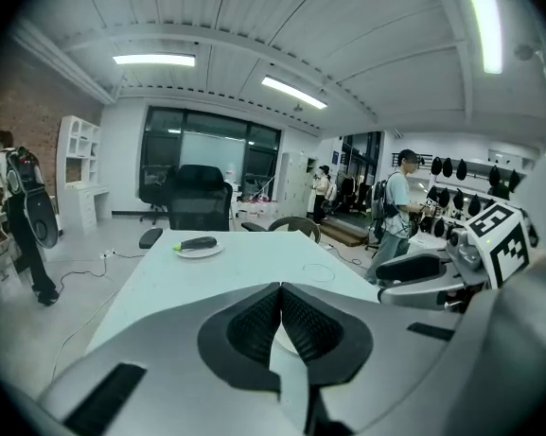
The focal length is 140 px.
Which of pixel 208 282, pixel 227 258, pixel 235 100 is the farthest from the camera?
pixel 235 100

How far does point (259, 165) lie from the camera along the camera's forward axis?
12.474 feet

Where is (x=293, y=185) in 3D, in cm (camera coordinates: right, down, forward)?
(53.0, -82.3, 356.4)

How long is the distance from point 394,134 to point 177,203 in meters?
7.368

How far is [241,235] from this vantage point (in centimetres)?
67.6

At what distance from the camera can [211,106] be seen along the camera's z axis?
263.3 cm

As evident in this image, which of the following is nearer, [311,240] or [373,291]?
[373,291]

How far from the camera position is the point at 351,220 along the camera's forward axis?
3.556 metres

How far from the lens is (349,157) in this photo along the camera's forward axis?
4531 mm

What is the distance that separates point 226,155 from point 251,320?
3873 mm

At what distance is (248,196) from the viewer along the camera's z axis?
382.7 cm

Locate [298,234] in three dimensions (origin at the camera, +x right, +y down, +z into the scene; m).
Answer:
(0.144, 0.092, 0.796)

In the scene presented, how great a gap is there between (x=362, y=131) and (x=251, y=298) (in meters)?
3.887

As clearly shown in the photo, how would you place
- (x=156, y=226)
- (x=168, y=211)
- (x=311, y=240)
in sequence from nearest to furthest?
(x=311, y=240)
(x=168, y=211)
(x=156, y=226)

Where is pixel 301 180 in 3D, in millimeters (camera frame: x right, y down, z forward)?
(738, -987, 3597)

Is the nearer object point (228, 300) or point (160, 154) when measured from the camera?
point (228, 300)

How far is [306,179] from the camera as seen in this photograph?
3.640 m

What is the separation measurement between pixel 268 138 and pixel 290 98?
4.401ft

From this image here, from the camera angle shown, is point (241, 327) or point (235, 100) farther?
point (235, 100)

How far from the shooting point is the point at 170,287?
0.972ft

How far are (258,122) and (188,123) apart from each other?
1778mm

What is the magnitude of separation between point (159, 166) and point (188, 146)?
0.856 meters

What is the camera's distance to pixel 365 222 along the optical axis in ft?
11.562
